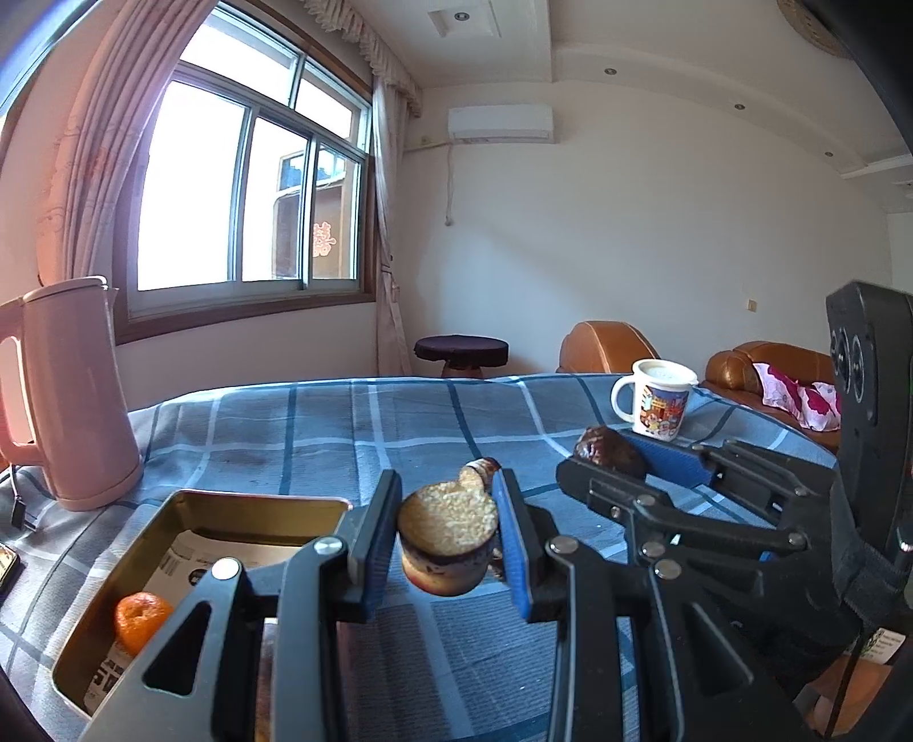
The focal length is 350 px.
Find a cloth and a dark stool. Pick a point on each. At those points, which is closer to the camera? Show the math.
Cloth: at (435, 668), depth ≈ 14.2 cm
Dark stool: at (464, 354), depth ≈ 212.8 cm
Depths: 14.2 < 212.8
Closer: cloth
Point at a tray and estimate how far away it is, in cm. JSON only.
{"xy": [249, 519], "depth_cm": 22.0}
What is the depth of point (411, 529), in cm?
10.3
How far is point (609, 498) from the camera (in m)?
0.117
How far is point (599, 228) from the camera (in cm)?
215.5
